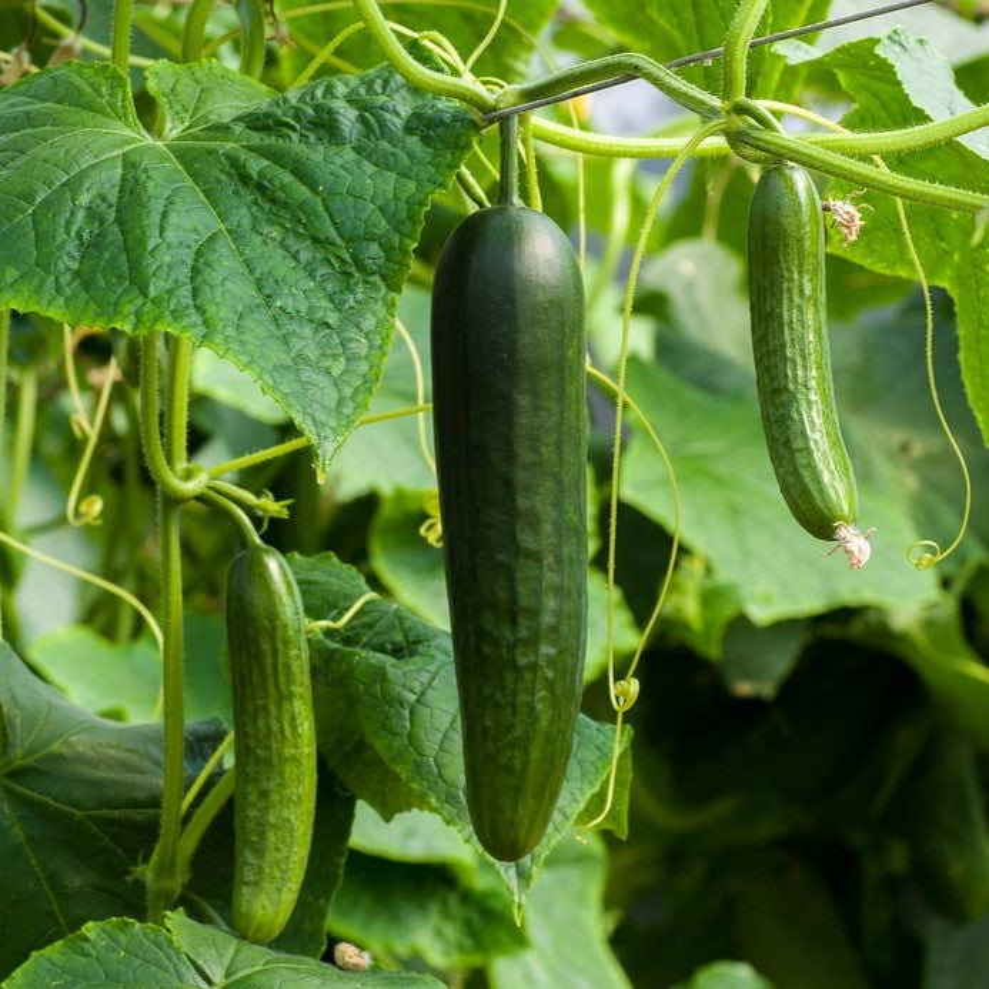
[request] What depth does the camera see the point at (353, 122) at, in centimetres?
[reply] 64.3
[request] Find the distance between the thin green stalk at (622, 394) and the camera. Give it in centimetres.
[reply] 66.1
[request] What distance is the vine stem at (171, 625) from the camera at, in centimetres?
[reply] 72.6
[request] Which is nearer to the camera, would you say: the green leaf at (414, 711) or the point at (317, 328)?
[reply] point at (317, 328)
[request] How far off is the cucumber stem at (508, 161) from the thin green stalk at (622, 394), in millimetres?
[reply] 76
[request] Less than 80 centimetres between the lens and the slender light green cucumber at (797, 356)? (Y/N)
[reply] Y
